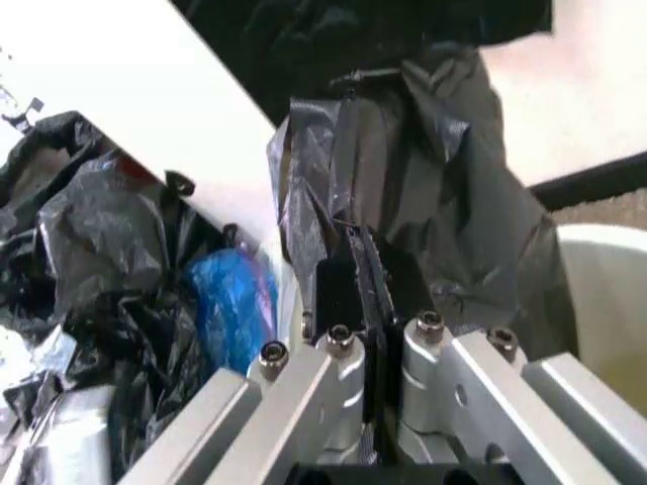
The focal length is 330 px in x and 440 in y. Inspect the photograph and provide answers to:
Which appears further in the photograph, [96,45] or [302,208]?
[96,45]

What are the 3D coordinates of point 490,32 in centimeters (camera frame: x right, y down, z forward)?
(16.5, -15.5, 31.8)

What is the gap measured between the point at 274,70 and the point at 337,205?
0.27 metres

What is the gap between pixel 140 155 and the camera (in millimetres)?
650

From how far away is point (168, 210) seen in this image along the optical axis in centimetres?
68.2

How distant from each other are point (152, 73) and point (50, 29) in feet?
0.48

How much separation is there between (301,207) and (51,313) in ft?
2.50

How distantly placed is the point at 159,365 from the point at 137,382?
4.2 cm

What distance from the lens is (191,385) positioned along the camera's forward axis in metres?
0.58

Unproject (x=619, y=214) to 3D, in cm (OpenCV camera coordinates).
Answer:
(42.2, -3.2, 46.2)

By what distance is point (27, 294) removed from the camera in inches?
25.91

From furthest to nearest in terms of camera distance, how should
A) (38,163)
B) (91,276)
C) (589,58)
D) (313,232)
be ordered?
(38,163) > (91,276) > (589,58) > (313,232)

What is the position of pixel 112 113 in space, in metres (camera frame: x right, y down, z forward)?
(-0.370, -0.174, 0.577)

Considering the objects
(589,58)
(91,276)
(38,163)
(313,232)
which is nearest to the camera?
(313,232)

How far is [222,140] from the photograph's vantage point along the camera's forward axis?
1.868 ft

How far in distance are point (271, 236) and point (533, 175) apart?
50.9cm

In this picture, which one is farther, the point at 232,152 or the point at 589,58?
the point at 232,152

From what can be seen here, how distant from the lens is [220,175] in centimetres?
64.1

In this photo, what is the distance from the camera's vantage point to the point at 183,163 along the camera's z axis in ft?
2.09

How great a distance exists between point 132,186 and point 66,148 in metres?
0.35

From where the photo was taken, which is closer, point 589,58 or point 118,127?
point 589,58

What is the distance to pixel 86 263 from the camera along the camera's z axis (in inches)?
21.93

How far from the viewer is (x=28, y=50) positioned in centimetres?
51.0
